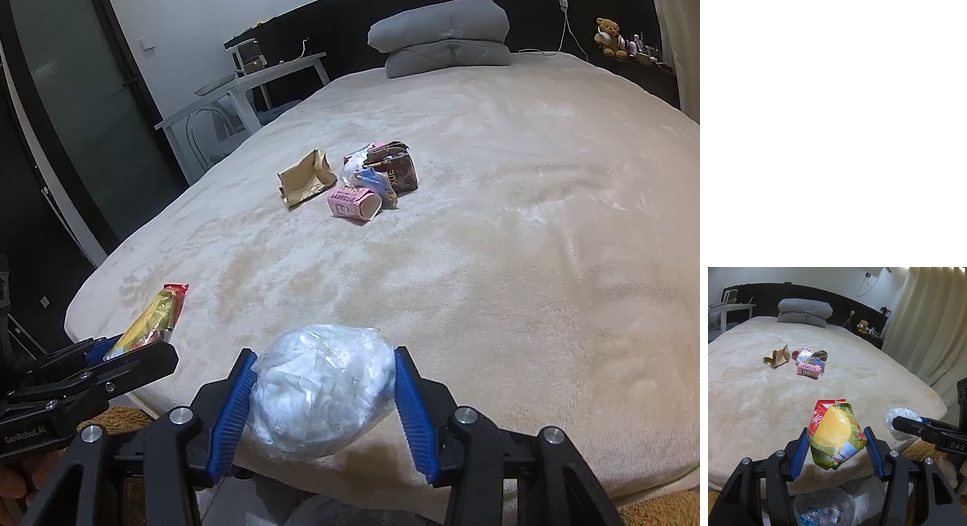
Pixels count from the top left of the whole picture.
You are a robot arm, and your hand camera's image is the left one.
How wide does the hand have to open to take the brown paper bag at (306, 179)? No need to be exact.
2 in
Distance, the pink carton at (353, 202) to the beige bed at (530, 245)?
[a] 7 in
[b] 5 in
[a]
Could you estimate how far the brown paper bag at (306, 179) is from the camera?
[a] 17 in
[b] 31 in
[a]
